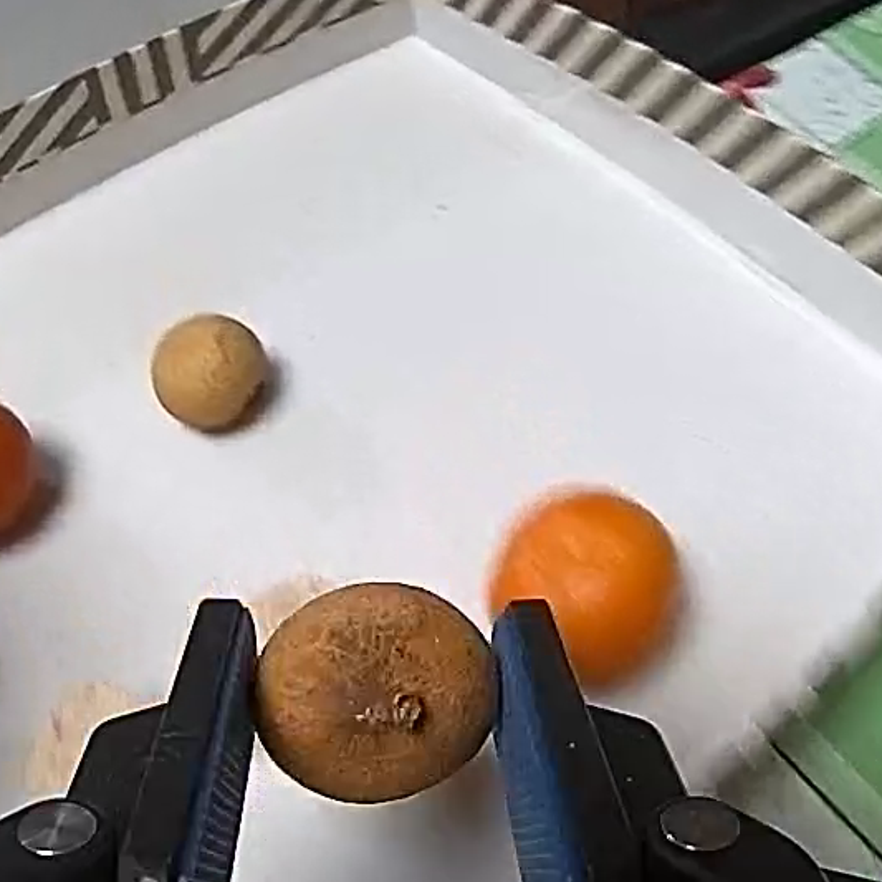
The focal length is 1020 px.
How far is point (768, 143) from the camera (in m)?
0.223
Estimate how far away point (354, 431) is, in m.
0.219
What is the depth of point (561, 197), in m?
0.262
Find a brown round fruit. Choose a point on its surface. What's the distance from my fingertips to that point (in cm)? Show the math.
Where the fingertips would meet: at (362, 658), depth: about 12.9 cm
Brown round fruit: at (376, 694), depth: about 10.8 cm
Ahead = object depth - fingertip depth = 10.8 - 12.9 = -2.1 cm
Right of the fingertips: about 0.1 cm
Down from the fingertips: about -0.2 cm
Straight-line distance = sqrt(ahead^2 + right^2 + down^2) = sqrt((-2.1)^2 + 0.1^2 + (-0.2)^2) = 2.1 cm
